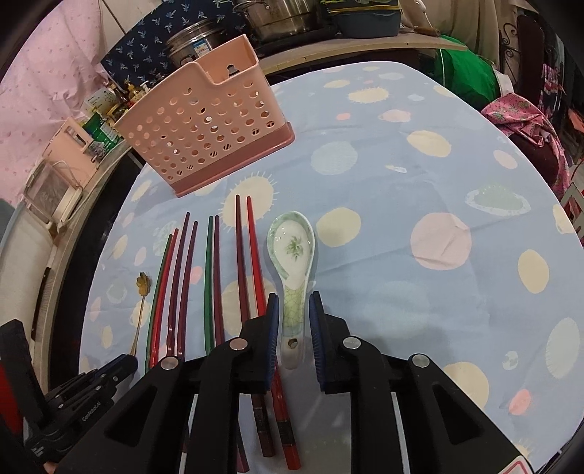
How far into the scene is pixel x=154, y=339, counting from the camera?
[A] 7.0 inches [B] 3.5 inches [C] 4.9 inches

[A] 7.0 inches

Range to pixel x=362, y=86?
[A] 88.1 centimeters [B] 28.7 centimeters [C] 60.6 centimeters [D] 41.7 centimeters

[B] 28.7 centimeters

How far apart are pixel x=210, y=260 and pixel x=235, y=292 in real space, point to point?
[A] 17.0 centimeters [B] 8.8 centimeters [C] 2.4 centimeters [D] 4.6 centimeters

[D] 4.6 centimeters

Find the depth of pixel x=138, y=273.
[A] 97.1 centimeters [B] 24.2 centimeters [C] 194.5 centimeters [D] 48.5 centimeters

[B] 24.2 centimeters

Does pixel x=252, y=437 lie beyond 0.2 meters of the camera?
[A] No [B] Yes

[A] No

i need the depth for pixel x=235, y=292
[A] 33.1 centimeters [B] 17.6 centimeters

[B] 17.6 centimeters

